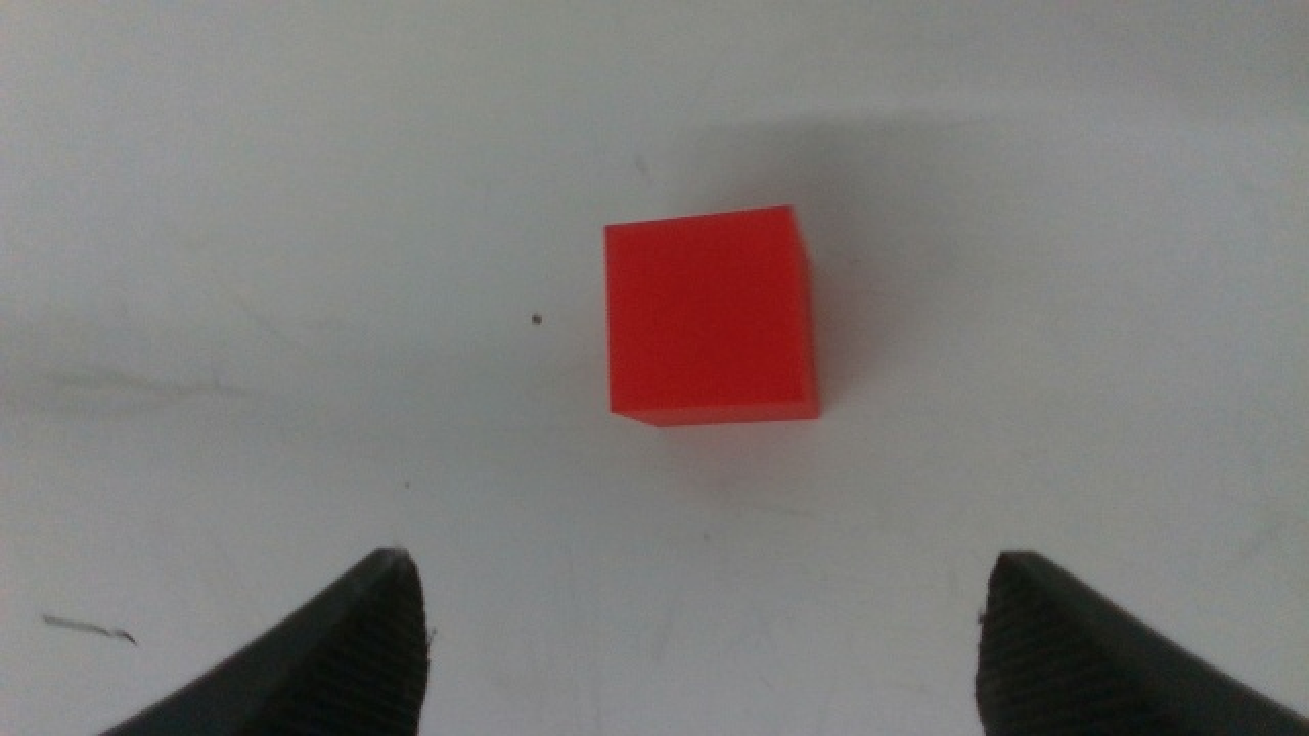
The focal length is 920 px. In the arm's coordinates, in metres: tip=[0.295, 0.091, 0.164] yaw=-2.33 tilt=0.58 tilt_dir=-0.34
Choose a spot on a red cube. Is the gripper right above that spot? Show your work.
Red cube: at (708, 317)
Going straight down, the gripper lands at: (818, 564)
Offset right in the image ≈ -0.019 m
Offset up in the image ≈ 0.061 m
Image right, in the arm's axes = (cos(yaw), sin(yaw)) = (cos(-2.33), sin(-2.33)) = (-0.688, -0.725)
Image up, in the arm's axes = (-sin(yaw), cos(yaw)) = (0.725, -0.688)
Move = offset right · image right + offset up · image up = -0.019 · (-0.688, -0.725) + 0.061 · (0.725, -0.688) = (0.057, -0.028) m
Goal = tip + move = (0.295, 0.091) + (0.057, -0.028) = (0.352, 0.063) m
Distance to move = √(0.057² + (-0.028)²) = 0.064 m
Lined up (within 0.02 m)? 0.064 ≥ 0.02, so no
